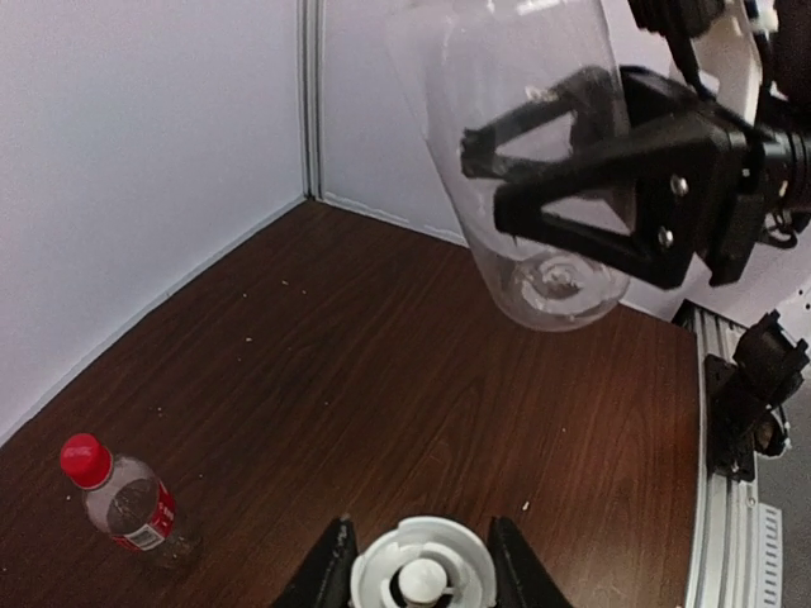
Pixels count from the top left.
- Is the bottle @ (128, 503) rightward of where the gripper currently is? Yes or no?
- No.
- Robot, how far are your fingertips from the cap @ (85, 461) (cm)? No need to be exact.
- 22 cm.
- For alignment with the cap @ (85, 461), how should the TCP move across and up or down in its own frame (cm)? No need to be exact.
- Left 19 cm, down 7 cm.
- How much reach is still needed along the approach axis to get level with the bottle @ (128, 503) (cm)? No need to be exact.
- 8 cm.
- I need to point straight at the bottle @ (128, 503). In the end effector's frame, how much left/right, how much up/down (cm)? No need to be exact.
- Left 19 cm, down 11 cm.
